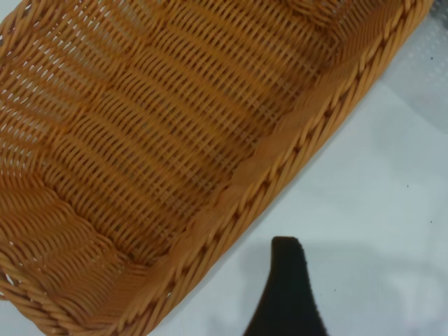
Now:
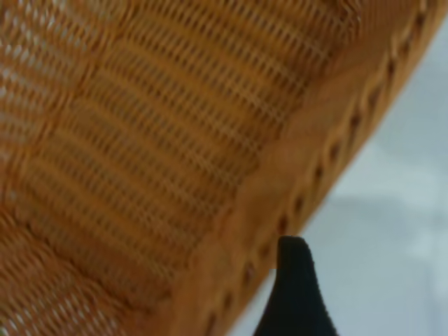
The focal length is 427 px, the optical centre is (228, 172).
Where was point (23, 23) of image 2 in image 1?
[75, 25]
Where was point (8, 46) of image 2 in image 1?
[61, 41]
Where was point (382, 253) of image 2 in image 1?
[347, 237]
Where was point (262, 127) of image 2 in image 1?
[258, 125]
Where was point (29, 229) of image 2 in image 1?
[55, 191]
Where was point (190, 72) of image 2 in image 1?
[203, 76]
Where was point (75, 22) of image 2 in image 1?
[116, 29]
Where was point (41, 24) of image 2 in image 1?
[89, 27]
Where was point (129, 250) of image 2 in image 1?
[139, 215]
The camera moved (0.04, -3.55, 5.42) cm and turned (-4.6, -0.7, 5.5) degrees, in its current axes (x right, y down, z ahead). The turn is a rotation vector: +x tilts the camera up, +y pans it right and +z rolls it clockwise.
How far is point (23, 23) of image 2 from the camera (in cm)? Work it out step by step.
Same point in image 1: (75, 25)
Lens distortion: small
Without the rotation = (75, 25) rotated by (4.6, 0.7, -5.5) degrees = (61, 2)
Parallax in x = 61 - 23 = 38 px
Pixels from centre = 61 - 228 = -167 px
Depth = (focal length * move right - pixels from centre * move ahead) / parallax = (427 * 0.04 - (-167) * 5.42) / 38 = (17.08 - (-905.14)) / 38 = 922.22 / 38 = 24.3 cm
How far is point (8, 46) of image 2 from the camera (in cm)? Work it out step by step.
Same point in image 1: (61, 41)
Lens distortion: small
Without the rotation = (61, 41) rotated by (4.6, 0.7, -5.5) degrees = (49, 20)
Parallax in x = 49 - 8 = 41 px
Pixels from centre = 49 - 228 = -179 px
Depth = (focal length * move right - pixels from centre * move ahead) / parallax = (427 * 0.04 - (-179) * 5.42) / 41 = (17.08 - (-970.18)) / 41 = 987.26 / 41 = 24.1 cm
